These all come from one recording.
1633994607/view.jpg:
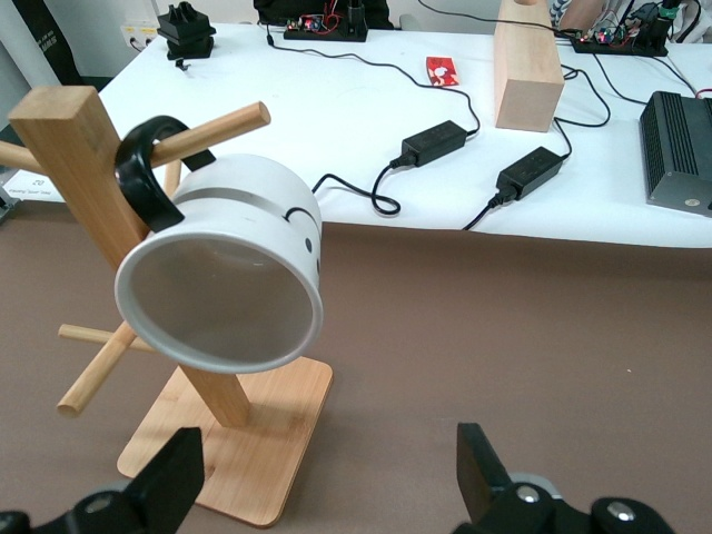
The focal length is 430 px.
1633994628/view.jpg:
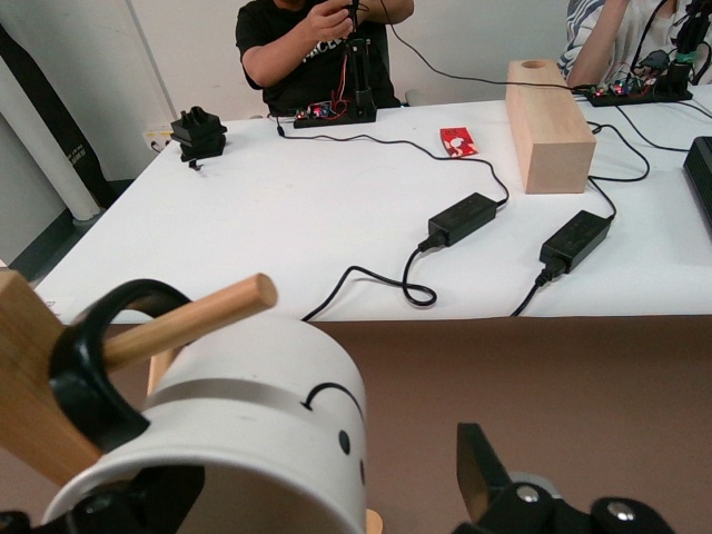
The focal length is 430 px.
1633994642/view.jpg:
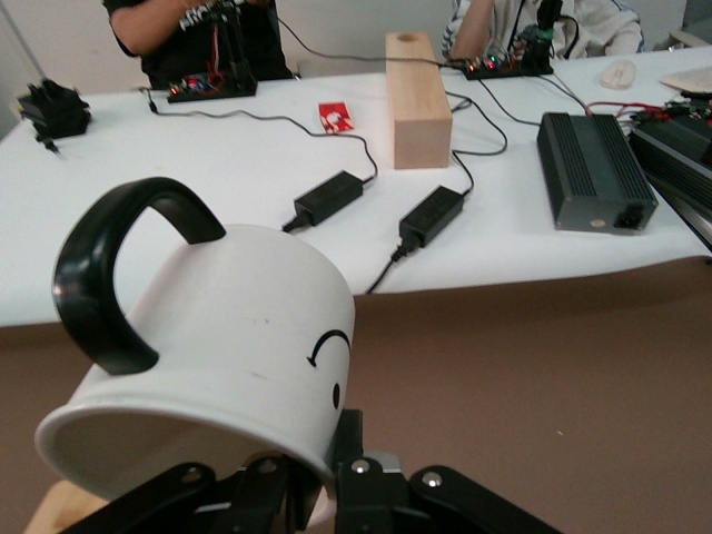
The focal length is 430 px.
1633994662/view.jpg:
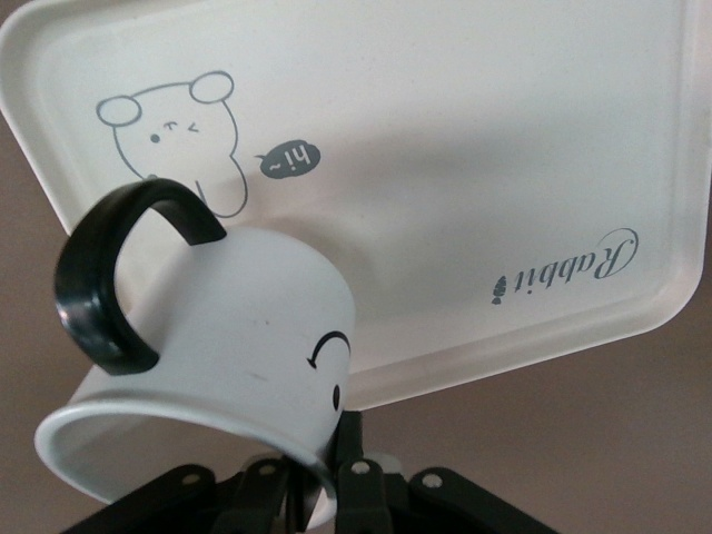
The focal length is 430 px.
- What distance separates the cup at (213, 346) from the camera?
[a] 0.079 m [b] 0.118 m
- [b]
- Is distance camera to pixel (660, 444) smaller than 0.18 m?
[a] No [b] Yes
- [a]
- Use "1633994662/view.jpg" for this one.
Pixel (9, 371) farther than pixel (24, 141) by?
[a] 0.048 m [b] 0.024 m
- [a]
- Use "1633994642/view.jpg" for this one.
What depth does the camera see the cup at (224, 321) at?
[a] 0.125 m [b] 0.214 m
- [a]
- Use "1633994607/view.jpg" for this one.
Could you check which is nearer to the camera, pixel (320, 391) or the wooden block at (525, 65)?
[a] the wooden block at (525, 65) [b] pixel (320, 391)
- [b]
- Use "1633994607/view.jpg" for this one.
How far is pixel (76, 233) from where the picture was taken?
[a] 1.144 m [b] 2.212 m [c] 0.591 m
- [c]
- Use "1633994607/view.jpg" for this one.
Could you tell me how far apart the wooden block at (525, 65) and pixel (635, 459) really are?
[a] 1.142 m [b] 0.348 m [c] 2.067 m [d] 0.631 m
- [d]
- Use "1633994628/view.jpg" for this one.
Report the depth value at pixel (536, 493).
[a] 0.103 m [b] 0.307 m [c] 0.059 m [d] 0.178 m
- [a]
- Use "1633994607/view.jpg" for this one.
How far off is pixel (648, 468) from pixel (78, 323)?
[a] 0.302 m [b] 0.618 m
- [b]
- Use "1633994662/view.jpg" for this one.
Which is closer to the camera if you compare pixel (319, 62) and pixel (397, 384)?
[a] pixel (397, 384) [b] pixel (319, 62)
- [b]
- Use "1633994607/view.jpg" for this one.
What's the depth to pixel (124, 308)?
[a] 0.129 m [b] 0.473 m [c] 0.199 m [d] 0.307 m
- [c]
